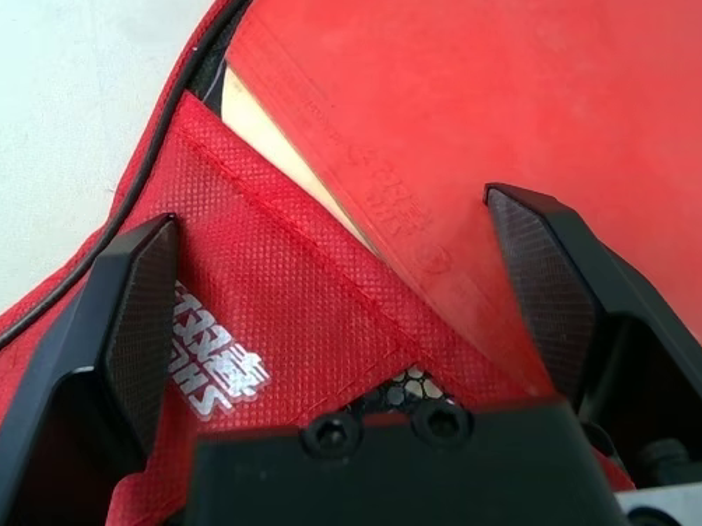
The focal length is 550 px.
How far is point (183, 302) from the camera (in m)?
0.112
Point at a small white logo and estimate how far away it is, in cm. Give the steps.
Position in the image: (211, 350)
Endpoints: (177, 385), (227, 330)
Apparent size = √((227 - 177)² + (385 - 330)²) = 74 px
True size ≈ 1.4 cm
Depth = focal length · true size / apparent size = 550 · 1.4 / 74 = 10.4 cm
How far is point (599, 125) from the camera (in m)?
0.125
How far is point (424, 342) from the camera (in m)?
0.109
